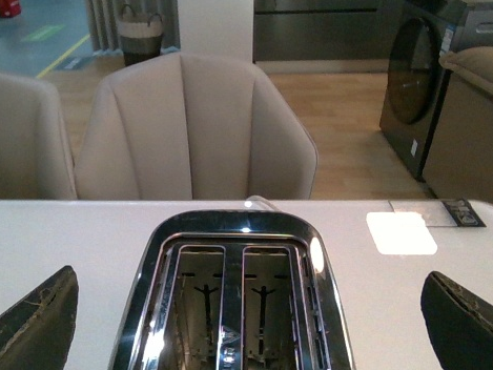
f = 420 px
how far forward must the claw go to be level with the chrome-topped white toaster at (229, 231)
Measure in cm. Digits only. 21.0
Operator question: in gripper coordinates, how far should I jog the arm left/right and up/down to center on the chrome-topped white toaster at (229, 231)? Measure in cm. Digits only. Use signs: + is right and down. [0.4, 13.6]
